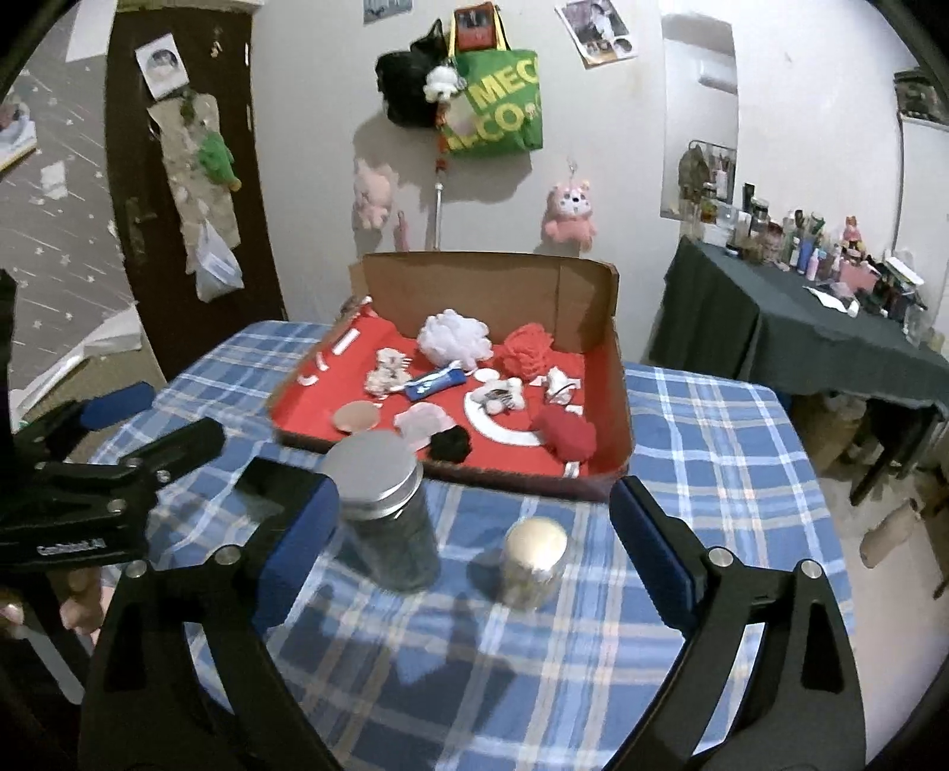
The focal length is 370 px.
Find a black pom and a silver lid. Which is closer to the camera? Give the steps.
Black pom: pixel (449, 445), depth ≈ 33.7 cm
Silver lid: pixel (373, 470), depth ≈ 19.0 cm
Depths: 19.0 < 33.7
Answer: silver lid
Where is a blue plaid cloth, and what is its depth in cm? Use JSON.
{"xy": [439, 678], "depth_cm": 18.5}
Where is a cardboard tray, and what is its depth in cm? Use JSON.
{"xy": [568, 295], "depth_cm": 46.2}
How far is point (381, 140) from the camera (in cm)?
118.2
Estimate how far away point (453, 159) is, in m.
1.180
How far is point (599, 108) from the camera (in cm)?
94.3
